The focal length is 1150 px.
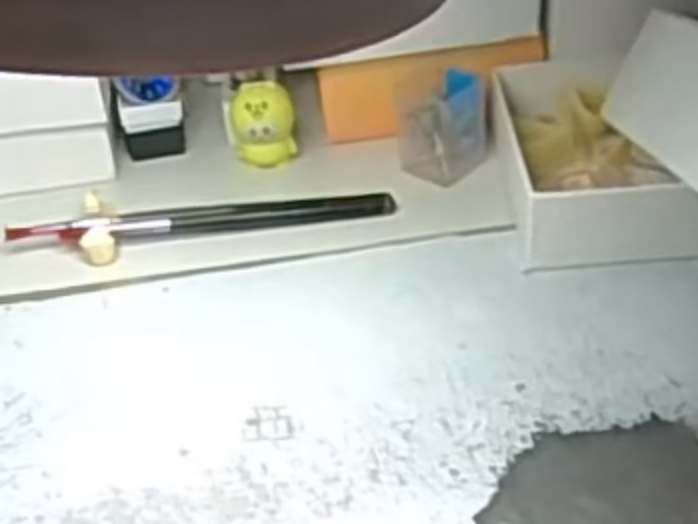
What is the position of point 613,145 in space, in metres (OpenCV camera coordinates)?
(0.131, -0.058, 0.585)

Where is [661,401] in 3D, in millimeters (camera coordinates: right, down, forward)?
(121, 54, 457)

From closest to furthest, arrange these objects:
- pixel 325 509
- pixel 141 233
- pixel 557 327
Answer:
pixel 325 509 < pixel 557 327 < pixel 141 233

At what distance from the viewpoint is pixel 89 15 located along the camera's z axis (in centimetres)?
19.0

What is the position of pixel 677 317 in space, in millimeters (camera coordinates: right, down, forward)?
(138, 23, 498)

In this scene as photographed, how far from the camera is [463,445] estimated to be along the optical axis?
1.459 ft

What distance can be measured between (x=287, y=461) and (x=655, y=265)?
19.4 centimetres

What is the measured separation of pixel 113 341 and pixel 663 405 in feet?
0.771

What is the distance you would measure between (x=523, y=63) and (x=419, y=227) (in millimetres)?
117

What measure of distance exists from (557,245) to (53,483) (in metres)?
0.241

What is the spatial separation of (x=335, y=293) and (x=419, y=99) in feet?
0.428

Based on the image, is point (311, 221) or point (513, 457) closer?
point (513, 457)

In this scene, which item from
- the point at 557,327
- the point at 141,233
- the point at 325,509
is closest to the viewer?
the point at 325,509

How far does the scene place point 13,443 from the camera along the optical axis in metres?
0.467

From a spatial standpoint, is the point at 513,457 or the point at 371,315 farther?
the point at 371,315

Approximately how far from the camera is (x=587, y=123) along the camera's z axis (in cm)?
59.4

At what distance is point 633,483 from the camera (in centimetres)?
42.4

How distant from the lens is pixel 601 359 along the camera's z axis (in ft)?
1.571

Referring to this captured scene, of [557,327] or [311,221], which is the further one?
[311,221]

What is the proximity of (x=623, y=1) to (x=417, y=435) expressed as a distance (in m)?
0.261

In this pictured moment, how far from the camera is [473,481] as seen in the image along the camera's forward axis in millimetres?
431

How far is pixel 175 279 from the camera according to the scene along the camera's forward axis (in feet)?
1.796

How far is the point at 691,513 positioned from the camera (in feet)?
1.350
